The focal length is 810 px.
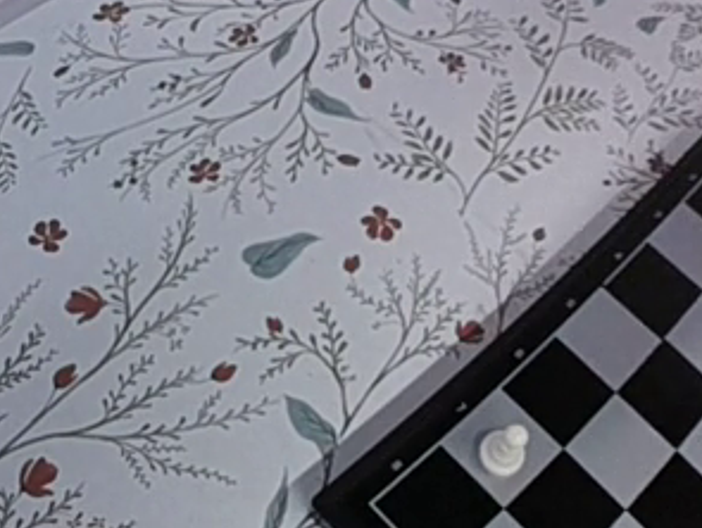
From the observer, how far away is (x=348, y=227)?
0.340 m

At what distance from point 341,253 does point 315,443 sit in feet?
0.271

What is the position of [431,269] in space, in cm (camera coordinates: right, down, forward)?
(3.3, 0.2, 33.1)

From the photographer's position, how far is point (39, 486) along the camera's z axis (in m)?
0.272

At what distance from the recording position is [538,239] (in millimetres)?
343

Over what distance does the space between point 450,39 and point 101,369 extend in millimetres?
240

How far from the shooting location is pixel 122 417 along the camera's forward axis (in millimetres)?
289

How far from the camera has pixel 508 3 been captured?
0.425m

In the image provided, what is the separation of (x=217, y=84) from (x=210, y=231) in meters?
0.087

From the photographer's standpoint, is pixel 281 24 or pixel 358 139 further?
pixel 281 24

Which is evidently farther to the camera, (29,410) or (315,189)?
(315,189)

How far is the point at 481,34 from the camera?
1.345ft

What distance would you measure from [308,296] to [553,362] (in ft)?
0.325

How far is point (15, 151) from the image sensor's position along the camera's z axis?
1.161 ft

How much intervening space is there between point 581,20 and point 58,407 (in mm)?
331

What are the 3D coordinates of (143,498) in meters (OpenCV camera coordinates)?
(-0.072, 0.083, 0.273)

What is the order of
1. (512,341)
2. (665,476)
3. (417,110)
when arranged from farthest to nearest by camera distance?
(417,110), (512,341), (665,476)

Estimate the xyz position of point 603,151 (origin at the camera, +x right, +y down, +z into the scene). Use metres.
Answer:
(0.120, -0.053, 0.373)

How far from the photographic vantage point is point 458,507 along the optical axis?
0.863 ft

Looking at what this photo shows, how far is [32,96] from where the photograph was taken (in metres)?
0.373

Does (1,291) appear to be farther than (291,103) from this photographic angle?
No

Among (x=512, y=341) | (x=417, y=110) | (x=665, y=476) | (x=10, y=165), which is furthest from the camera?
(x=417, y=110)

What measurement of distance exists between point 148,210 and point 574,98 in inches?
8.37
